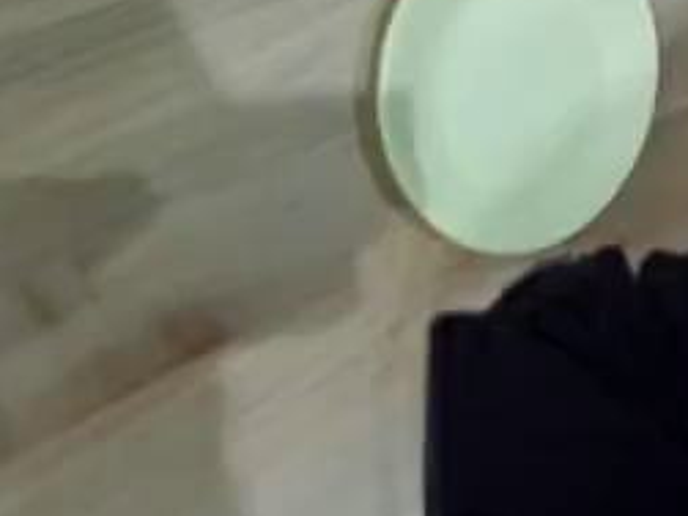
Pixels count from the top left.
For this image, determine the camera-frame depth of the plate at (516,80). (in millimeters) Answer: ~333 millimetres
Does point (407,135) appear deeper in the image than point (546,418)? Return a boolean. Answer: True
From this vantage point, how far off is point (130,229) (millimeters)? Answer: ~287 millimetres
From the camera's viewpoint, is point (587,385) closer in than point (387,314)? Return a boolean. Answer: True
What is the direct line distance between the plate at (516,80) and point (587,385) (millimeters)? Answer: ~198 millimetres
